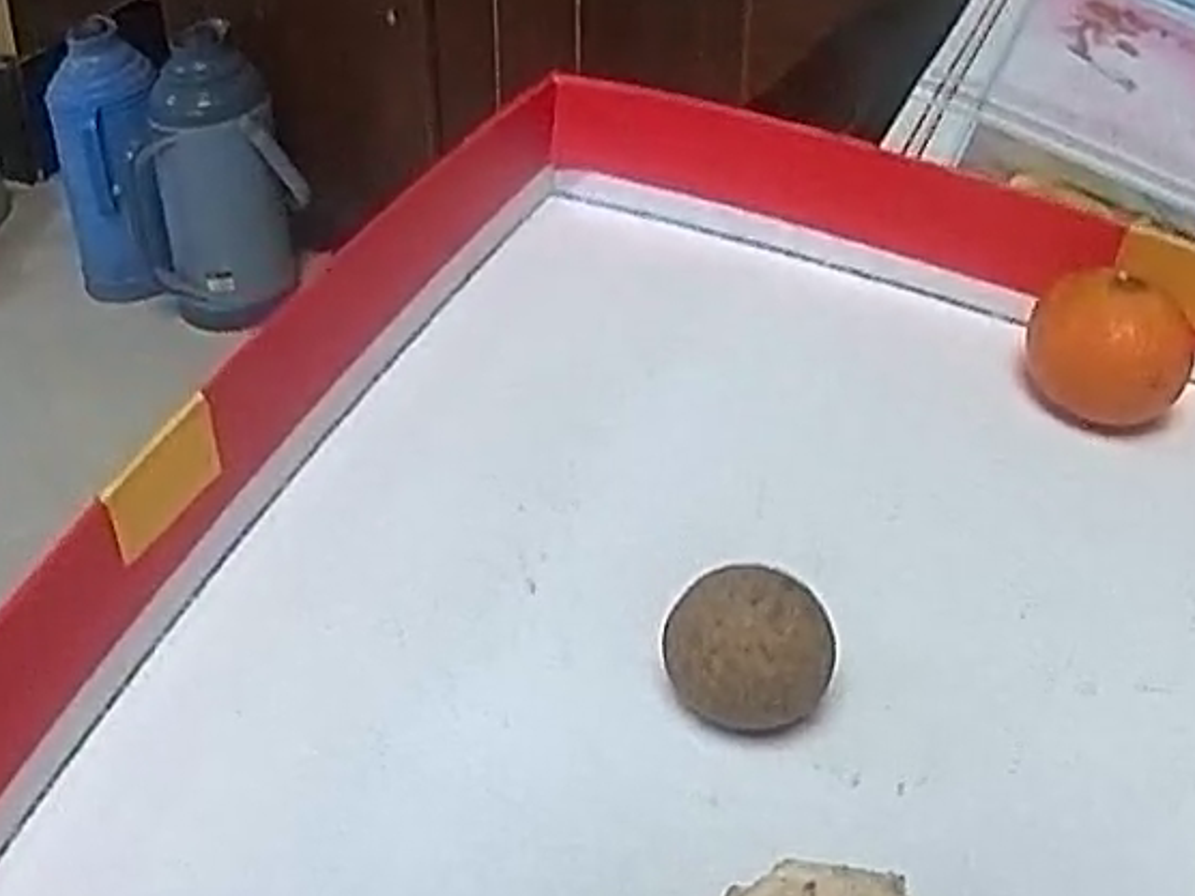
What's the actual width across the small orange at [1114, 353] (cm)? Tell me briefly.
Side to side, the width of the small orange at [1114, 353] is about 3.2 centimetres.
